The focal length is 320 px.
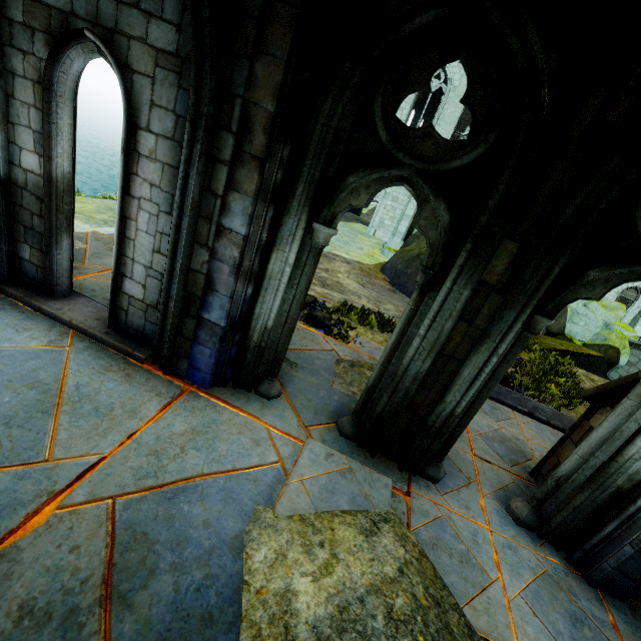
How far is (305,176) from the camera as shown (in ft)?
9.66

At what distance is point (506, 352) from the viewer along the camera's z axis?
3.15 meters

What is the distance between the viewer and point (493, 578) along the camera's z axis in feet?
9.77

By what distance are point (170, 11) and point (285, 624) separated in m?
4.62

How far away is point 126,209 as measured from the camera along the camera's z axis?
3.35 metres

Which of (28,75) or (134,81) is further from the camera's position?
(28,75)

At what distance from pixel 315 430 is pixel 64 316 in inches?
130

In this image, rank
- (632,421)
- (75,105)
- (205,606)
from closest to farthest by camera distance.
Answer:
(205,606) → (632,421) → (75,105)

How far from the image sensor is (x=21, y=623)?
69.6 inches

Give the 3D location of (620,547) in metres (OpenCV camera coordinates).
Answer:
(2.89, 2.19, 3.09)

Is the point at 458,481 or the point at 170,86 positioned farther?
the point at 458,481

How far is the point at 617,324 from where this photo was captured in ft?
70.6

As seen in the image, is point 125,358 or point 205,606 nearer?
point 205,606

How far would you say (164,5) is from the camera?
8.59 feet

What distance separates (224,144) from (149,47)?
1.06 metres

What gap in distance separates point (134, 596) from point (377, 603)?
1.60 meters

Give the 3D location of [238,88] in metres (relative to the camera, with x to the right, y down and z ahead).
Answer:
(-0.66, -1.86, 2.57)

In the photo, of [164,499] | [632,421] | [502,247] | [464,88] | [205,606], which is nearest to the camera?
[205,606]

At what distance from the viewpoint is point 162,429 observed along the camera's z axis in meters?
3.13

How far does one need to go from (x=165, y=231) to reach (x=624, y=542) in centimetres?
546

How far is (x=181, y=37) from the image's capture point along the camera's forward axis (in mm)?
2662

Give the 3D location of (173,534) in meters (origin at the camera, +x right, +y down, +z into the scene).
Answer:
(-1.09, 1.59, 2.39)

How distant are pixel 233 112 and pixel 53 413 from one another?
10.1ft
